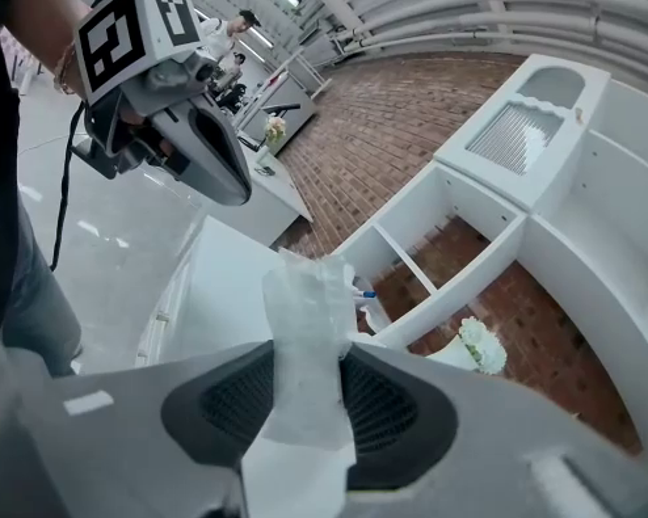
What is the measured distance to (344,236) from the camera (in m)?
1.039

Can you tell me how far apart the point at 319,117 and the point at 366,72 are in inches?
30.16

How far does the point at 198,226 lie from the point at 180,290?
832mm

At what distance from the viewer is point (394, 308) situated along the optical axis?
2.390 ft

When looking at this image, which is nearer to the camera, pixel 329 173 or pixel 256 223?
pixel 256 223

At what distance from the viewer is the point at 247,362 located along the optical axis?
0.273ft

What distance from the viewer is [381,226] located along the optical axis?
0.561m

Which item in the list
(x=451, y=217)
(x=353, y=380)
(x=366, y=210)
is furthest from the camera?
(x=366, y=210)

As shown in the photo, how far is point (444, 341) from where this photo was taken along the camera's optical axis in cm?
57.0

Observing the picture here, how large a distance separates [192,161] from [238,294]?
266 millimetres

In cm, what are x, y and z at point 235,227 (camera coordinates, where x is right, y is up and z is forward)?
(-51.0, 17.8, 106.9)

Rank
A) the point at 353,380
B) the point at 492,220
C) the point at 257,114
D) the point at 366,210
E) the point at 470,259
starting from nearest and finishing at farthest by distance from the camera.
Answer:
the point at 353,380 → the point at 492,220 → the point at 470,259 → the point at 366,210 → the point at 257,114

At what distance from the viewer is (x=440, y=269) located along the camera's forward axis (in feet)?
2.195

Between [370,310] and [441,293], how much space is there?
8.44 inches

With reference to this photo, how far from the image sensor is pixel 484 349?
277 millimetres

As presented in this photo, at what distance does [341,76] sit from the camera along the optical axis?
2.119 m

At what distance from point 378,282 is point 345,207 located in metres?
0.506

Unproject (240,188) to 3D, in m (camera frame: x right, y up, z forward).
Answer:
(-0.074, 0.062, 0.160)

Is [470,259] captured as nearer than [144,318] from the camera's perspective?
Yes

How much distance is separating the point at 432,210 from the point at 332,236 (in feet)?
1.933

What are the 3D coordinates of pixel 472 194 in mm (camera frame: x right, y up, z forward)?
(374, 155, 417)

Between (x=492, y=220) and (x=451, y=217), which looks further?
(x=451, y=217)

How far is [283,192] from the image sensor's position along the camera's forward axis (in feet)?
3.895
